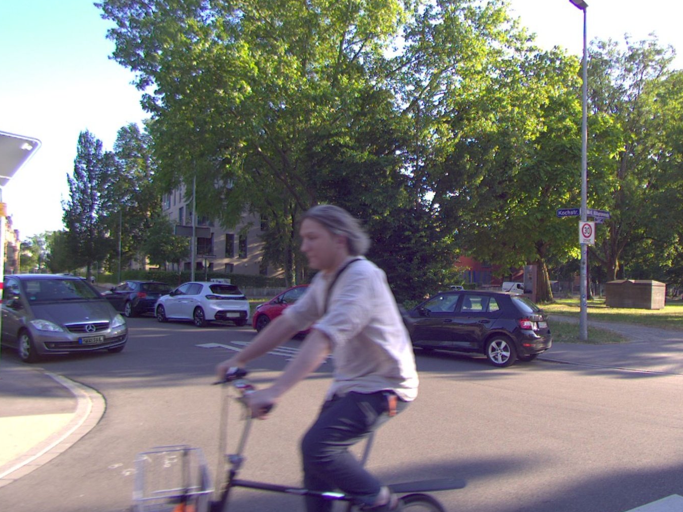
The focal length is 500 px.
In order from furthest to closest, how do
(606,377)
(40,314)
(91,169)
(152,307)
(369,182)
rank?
(91,169) > (152,307) > (369,182) > (40,314) > (606,377)

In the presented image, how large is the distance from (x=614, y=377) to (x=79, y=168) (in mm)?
48048

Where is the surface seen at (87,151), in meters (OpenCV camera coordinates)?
(-21.81, -8.62, 45.98)

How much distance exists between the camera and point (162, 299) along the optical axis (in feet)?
59.3

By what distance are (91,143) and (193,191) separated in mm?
21187

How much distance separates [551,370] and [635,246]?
71.0 metres

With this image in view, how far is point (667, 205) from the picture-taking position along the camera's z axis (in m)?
16.8

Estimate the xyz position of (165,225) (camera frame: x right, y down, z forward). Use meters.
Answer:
(-15.59, -2.53, 46.39)

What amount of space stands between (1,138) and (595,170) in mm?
24306

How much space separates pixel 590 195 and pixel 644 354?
15450mm

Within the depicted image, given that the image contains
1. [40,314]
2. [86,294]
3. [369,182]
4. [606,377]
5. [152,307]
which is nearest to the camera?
[606,377]

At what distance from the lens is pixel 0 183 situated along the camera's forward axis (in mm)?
7709

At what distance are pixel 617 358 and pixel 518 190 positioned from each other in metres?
17.6

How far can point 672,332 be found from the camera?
1348 cm

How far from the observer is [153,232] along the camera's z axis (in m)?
46.0

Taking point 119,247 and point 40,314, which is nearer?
point 40,314

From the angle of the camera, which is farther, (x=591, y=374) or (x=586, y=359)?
(x=586, y=359)

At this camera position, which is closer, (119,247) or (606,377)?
(606,377)

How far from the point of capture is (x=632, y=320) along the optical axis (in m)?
16.2

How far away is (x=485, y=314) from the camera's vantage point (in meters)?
9.70

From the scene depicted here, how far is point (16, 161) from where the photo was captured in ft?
26.1

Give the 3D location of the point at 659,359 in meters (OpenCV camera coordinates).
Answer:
(6.72, 2.09, 9.88)

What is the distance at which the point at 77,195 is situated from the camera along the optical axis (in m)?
45.4
